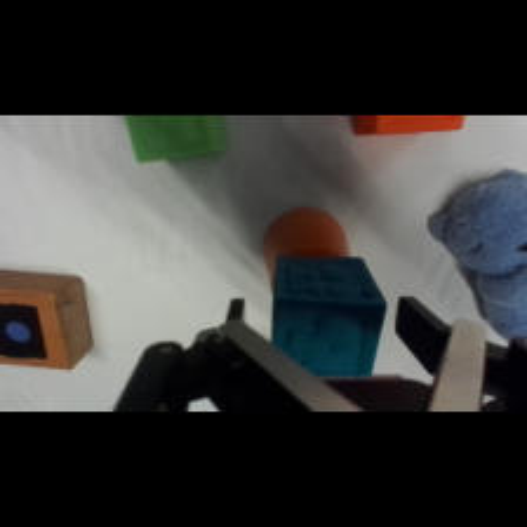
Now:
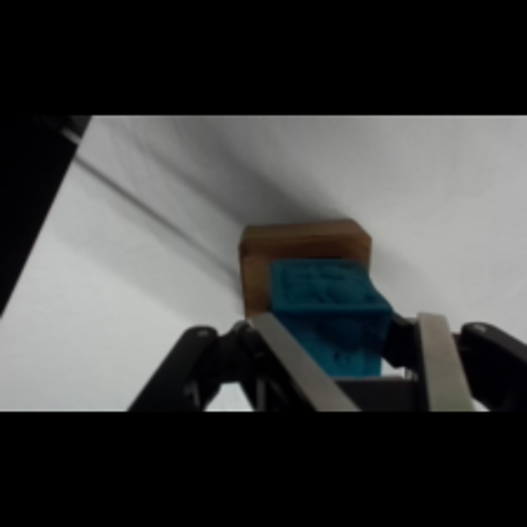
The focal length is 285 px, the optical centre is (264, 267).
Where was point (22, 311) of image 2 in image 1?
out of view
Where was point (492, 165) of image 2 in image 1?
[170, 254]
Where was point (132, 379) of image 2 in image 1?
out of view
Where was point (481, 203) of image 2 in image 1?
[169, 278]
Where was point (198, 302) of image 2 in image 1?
out of view
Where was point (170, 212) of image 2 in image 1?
out of view
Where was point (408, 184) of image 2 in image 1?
[113, 257]
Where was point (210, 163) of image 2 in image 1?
out of view
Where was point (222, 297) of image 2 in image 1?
out of view
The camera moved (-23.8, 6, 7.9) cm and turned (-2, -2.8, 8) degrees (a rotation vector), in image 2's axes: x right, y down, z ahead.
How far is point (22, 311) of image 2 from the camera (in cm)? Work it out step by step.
Same point in image 1: out of view, so can't triangulate
Depth by eye ≈ 26.1 cm
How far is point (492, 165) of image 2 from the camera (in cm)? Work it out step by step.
Same point in image 1: (170, 254)
Lens distortion: small
Without the rotation = (170, 254) rotated by (2, 2.8, -8) degrees = (183, 256)
Shift in x = 183 - 492 = -309 px
Pixels from centre = 183 - 264 = -81 px
Depth = (focal length · move right - pixels from centre · move ahead) / shift = (285 · (-23.8) - (-81) · 7.9) / (-309) = (-6783 - (-639.9)) / (-309) = -6143.1 / (-309) = 19.9 cm
